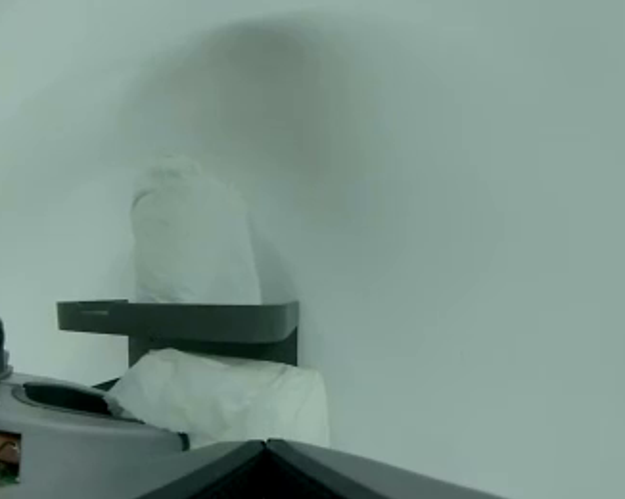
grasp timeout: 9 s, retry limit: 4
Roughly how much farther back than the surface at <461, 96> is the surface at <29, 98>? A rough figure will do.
around 39 millimeters
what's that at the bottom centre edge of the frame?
dark gripper fingers
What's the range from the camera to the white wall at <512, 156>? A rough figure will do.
around 239 millimeters
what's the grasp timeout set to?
9 s
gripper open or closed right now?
It looks closed, with the two finger tips meeting.
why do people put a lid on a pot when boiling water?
It traps heat and steam so the water boils faster.
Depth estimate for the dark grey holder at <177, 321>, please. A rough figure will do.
around 147 millimeters
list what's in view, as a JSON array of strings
["pale wall", "dark grey holder", "white crumpled paper or bag-like items", "grey rounded object with a dark opening", "dark gripper fingers"]
